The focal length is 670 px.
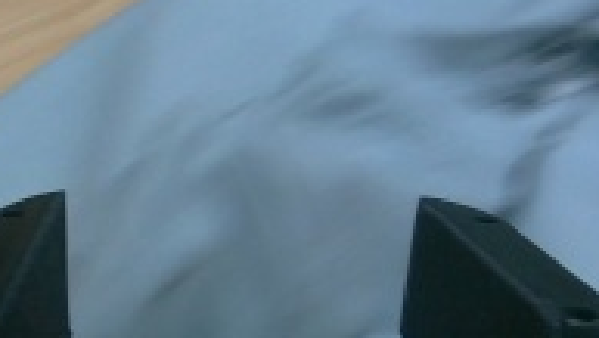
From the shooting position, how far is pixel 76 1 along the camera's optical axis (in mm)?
262

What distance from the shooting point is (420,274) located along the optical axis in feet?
0.340

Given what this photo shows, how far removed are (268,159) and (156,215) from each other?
0.042 m

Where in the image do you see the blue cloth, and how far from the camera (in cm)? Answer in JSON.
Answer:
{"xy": [383, 128], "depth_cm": 23.8}

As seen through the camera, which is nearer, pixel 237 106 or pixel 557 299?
pixel 557 299

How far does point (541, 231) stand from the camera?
0.219m

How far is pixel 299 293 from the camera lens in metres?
0.190

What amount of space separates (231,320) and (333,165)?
6.6 cm

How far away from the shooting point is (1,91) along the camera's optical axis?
0.222 meters

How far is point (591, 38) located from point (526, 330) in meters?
0.230

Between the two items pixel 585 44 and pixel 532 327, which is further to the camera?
pixel 585 44

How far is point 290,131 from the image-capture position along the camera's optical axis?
0.755 ft

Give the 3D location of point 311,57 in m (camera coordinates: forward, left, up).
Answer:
(0.257, -0.003, 0.041)

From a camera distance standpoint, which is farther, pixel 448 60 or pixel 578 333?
pixel 448 60

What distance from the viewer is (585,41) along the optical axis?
0.924ft

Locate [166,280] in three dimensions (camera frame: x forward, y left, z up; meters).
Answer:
(0.185, 0.038, -0.032)

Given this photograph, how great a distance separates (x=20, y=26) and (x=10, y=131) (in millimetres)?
62

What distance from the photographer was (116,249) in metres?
0.189
